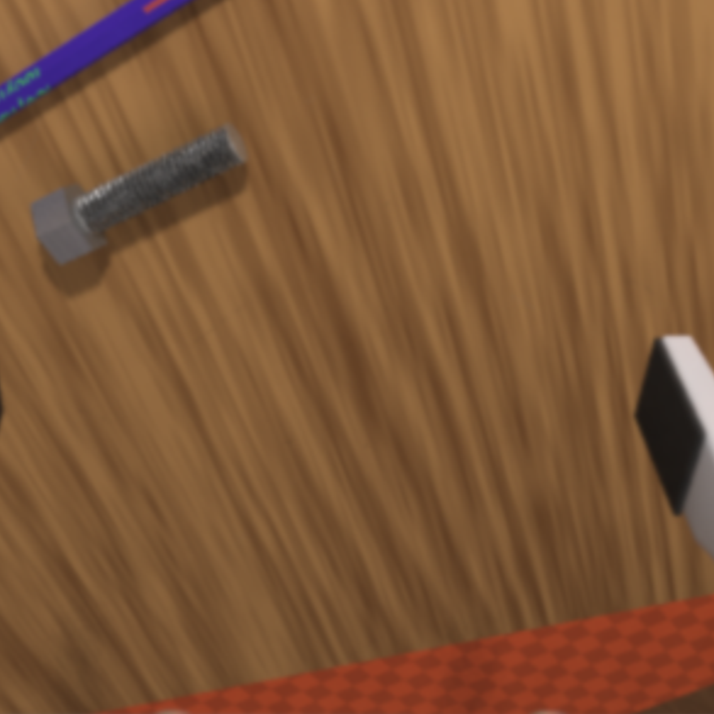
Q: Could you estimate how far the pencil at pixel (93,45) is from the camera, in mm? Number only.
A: 279
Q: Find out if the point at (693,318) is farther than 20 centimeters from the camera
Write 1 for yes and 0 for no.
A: 1
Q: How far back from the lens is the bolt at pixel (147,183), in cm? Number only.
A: 30.0
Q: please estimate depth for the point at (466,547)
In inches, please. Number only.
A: 16.9
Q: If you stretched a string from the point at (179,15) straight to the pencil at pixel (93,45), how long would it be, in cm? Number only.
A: 2.3
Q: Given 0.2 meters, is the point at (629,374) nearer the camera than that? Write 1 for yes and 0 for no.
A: 0
